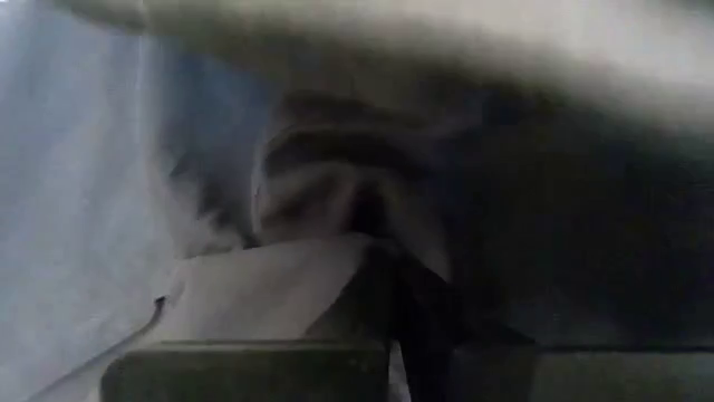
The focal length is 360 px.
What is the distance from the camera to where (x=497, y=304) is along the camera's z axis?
12.3 centimetres

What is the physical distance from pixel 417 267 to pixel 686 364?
0.192 feet

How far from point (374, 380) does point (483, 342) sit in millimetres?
28

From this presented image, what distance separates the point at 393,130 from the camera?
0.128 metres

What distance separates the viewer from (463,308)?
0.229 ft

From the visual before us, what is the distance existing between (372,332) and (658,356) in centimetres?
3.7

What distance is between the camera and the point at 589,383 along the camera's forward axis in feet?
0.118

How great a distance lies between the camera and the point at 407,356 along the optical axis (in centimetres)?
8.5

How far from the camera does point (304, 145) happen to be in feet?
0.419

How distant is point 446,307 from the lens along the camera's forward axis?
0.230ft

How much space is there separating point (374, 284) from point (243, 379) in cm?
4.7

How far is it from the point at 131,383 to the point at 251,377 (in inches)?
0.48

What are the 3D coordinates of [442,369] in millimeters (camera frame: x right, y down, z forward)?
(15, 29, 63)

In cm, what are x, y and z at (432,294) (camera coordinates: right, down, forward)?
(1.6, 1.9, 7.6)

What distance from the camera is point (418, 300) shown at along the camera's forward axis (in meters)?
0.074

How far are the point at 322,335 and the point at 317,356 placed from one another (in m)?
0.024

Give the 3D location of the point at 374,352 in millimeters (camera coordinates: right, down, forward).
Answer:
(2, 14, 35)

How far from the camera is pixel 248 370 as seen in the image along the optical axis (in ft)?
0.115
